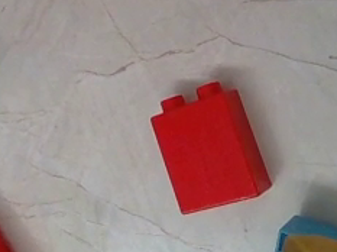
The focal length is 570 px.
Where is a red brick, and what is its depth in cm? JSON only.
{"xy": [210, 146], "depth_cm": 20.5}
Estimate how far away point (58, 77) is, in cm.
26.1
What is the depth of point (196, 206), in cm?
20.8
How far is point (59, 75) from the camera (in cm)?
26.1
